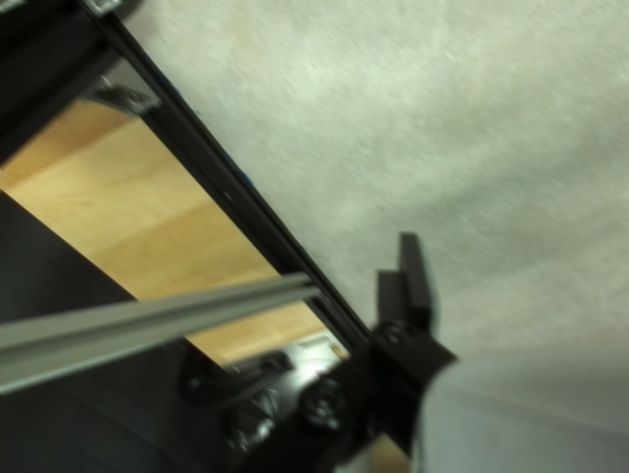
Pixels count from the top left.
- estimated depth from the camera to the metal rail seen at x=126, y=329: 19.5 centimetres
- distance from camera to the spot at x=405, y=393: 9.9 centimetres
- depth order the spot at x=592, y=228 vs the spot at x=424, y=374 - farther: the spot at x=592, y=228
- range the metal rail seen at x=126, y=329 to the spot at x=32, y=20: 13.7 centimetres
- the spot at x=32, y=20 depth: 21.0 centimetres
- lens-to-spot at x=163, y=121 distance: 28.1 centimetres
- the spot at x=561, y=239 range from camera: 34.5 centimetres
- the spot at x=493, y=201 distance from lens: 32.6 centimetres
